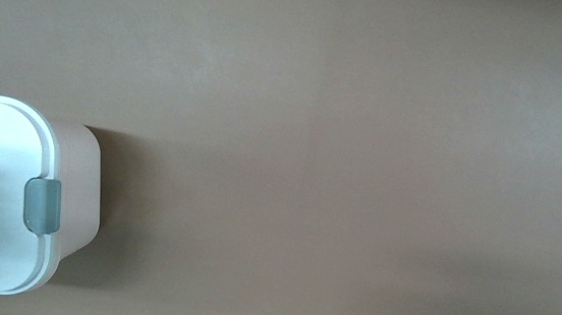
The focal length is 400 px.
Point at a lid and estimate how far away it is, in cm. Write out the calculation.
Location: (31, 187)
Edges: (30, 107), (30, 288)
Apparent size = 288 - 107 = 181 px
Physical size: about 22.0 cm
Depth = focal length * physical size / apparent size = 400 * 22.0 / 181 = 48.6 cm
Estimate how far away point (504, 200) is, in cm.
59.8
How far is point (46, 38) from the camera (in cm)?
57.6
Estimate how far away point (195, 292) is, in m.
0.629
